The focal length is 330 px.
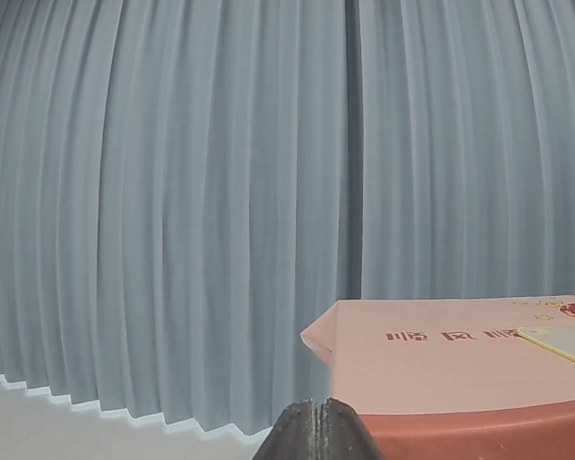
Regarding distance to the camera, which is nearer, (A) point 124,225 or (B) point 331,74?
(B) point 331,74

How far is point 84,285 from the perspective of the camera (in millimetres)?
1502

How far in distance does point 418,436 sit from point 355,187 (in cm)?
117.0

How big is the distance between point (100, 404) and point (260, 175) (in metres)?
1.463

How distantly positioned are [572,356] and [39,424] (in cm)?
202.5

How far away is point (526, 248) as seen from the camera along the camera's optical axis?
120.3 centimetres

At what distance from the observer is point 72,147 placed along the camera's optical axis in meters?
1.529

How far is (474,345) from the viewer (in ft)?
1.388

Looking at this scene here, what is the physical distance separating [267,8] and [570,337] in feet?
5.525

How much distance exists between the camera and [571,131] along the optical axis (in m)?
1.165

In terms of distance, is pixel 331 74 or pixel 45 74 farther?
pixel 45 74

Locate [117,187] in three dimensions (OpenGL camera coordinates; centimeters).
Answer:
(-82.8, 21.0, -149.4)

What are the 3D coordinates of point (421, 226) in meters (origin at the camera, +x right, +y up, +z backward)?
(0.540, 0.014, -1.263)

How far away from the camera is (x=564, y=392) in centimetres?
24.3

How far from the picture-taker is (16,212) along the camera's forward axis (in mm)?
1576

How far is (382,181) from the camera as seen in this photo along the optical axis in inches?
50.77

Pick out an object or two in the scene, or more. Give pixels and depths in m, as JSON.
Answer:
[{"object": "cutting board", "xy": [574, 341], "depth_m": 0.373}]

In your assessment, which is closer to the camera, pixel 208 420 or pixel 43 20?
pixel 208 420
